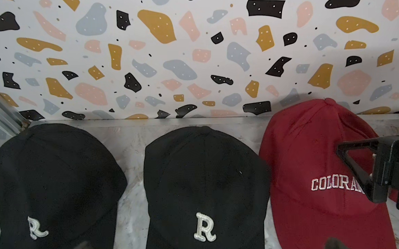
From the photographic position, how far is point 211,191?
0.934 feet

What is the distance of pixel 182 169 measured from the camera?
297 mm

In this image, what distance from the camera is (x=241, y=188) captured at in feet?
0.99

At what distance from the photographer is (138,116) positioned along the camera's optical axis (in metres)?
0.50

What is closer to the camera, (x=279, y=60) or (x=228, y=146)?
(x=228, y=146)

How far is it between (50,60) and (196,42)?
25.9 centimetres

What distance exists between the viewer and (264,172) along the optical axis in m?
0.33

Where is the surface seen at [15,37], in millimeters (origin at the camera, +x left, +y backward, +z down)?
(294, -376, -130)

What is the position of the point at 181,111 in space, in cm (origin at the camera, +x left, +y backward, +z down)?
(3.8, -48.4, -2.4)

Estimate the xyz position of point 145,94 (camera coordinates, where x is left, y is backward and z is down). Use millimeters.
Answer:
(106, -454, -55)

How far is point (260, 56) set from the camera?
14.79 inches

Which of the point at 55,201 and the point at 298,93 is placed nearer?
the point at 55,201

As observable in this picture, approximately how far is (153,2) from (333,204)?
354 millimetres

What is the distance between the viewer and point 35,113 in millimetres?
514

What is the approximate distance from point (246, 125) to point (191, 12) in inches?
8.64

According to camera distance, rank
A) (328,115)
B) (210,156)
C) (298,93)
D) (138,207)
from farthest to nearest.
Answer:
1. (298,93)
2. (138,207)
3. (328,115)
4. (210,156)

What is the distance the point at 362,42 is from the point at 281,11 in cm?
14.2

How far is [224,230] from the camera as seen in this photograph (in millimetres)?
287

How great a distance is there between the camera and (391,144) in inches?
7.97

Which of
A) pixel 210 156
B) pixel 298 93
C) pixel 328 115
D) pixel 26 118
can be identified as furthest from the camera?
pixel 26 118

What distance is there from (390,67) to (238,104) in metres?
0.26

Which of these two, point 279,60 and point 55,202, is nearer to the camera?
point 55,202

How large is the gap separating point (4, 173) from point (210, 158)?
28.4cm
